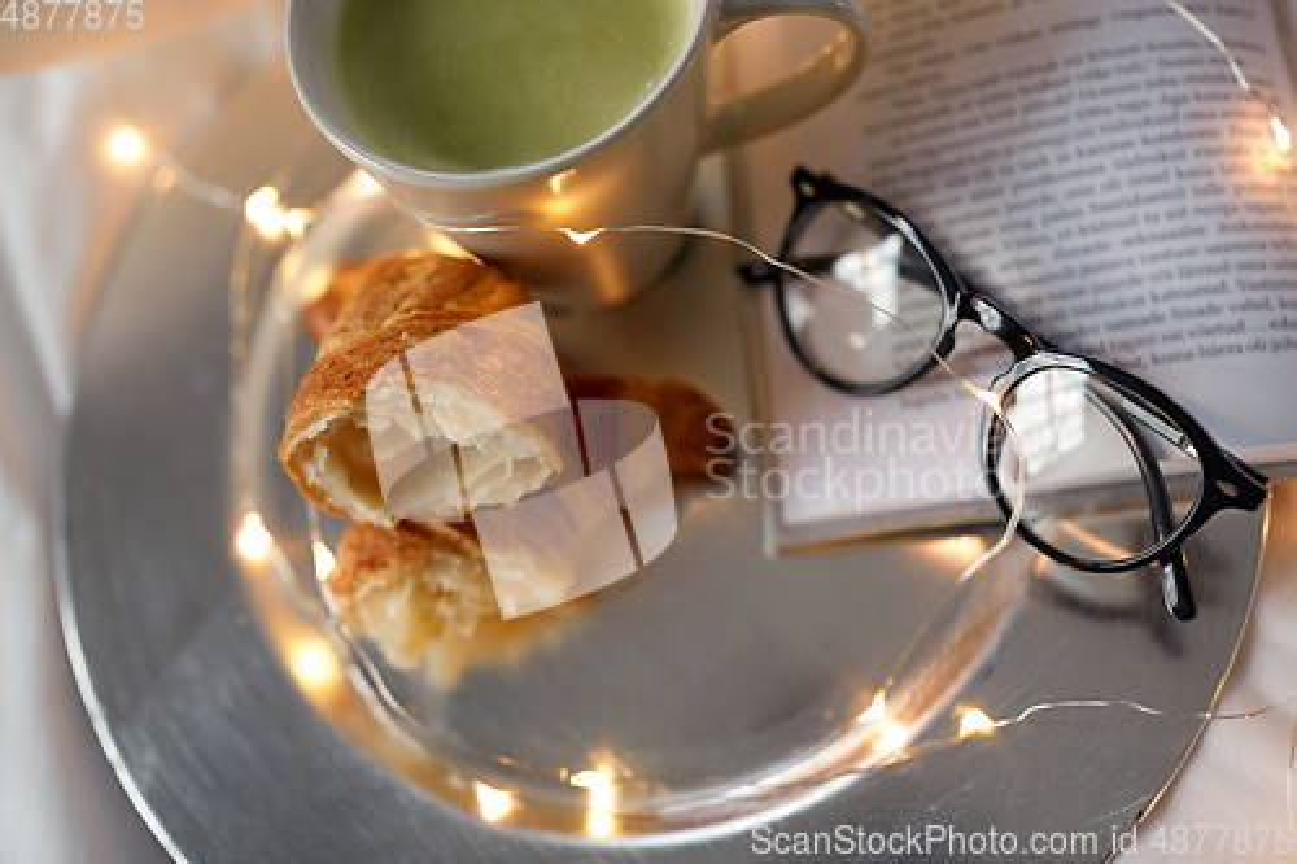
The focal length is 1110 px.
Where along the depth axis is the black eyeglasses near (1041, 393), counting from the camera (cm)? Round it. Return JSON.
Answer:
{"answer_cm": 29}
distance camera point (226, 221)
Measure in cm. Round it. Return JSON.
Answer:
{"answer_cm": 35}
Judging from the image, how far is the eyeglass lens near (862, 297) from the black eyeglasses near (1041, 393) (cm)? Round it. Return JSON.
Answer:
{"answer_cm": 5}
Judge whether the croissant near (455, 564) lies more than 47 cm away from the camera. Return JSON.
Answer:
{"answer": false}
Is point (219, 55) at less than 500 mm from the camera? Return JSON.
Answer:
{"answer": true}
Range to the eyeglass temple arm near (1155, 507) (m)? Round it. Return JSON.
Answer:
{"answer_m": 0.28}
